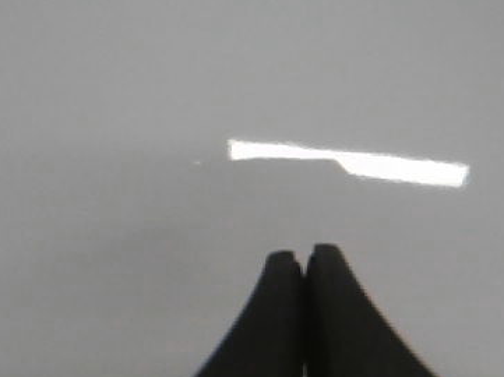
Q: fingertip offset to the whiteboard at pixel <274, 3> in gripper frame, in cm? That's 0.8 cm to the left, 3.4 cm up and 8.8 cm forward.
